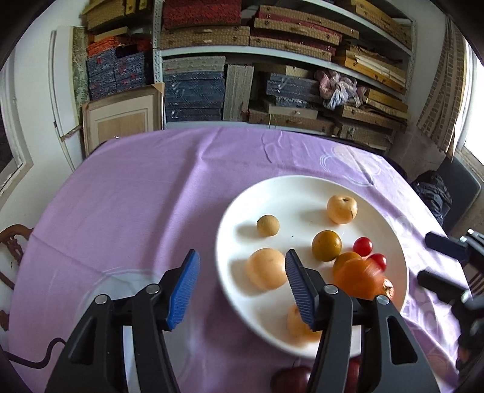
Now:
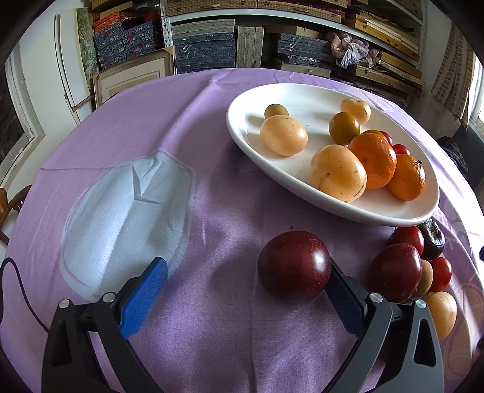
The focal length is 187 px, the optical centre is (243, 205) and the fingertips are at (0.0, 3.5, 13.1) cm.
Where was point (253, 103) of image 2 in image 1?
[243, 212]
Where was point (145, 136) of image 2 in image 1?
[135, 238]
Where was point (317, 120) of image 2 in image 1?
[303, 224]
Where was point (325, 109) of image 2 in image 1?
[312, 204]
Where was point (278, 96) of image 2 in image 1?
[268, 196]
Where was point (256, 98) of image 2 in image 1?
[246, 204]
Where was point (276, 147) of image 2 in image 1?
[258, 283]
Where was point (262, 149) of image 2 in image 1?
[245, 285]
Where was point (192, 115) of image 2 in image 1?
[181, 217]
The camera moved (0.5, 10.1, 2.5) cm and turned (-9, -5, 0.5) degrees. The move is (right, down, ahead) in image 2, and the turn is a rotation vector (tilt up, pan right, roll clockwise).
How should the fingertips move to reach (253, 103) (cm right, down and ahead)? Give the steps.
Match in image 1: (243, 212)
Lens distortion: too large to triangulate
Depth ≈ 20.1 cm
Right of the camera ≈ 1.2 cm
Down from the camera ≈ -12.3 cm
Offset = (right, down, depth) - fingertips = (1.2, -12.3, 20.1) - (0.0, 3.5, 13.1) = (1.2, -15.8, 7.0) cm
If I closed now, would that point be between the fingertips? no
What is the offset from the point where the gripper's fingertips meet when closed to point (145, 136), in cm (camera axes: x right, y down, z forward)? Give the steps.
Match in image 1: (135, 238)
Lens distortion: too large to triangulate
Depth ≈ 21.3 cm
Right of the camera ≈ -13.2 cm
Down from the camera ≈ -9.3 cm
Offset = (right, down, depth) - fingertips = (-13.2, -9.3, 21.3) - (0.0, 3.5, 13.1) = (-13.2, -12.8, 8.2) cm
If I closed now, would that point be between the fingertips? no
